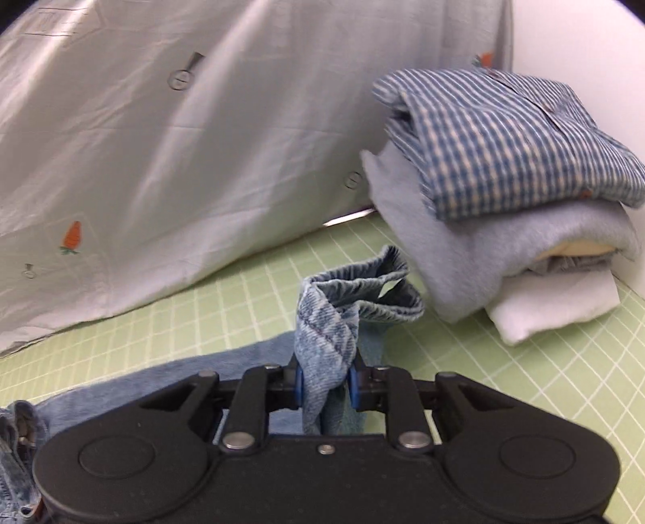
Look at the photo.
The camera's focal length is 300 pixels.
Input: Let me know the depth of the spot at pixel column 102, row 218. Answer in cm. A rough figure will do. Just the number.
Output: 32
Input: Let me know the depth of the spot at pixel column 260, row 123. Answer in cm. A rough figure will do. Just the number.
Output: 32
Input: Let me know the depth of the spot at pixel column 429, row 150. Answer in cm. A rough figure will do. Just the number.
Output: 18
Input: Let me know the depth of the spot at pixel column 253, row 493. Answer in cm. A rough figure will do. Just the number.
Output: 4
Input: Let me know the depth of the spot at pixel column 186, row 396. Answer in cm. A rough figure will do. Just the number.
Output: 8
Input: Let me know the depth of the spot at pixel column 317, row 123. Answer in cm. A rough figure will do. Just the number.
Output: 33
